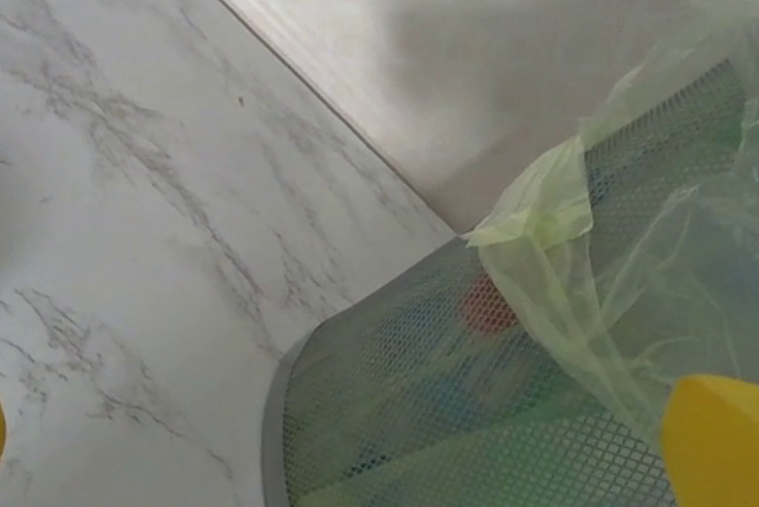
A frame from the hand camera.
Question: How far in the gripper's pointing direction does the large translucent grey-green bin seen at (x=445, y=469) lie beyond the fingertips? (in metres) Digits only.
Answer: 0.106

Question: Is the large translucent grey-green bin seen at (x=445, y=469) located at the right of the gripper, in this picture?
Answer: yes

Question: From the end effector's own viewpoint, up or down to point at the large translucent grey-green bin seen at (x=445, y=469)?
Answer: down

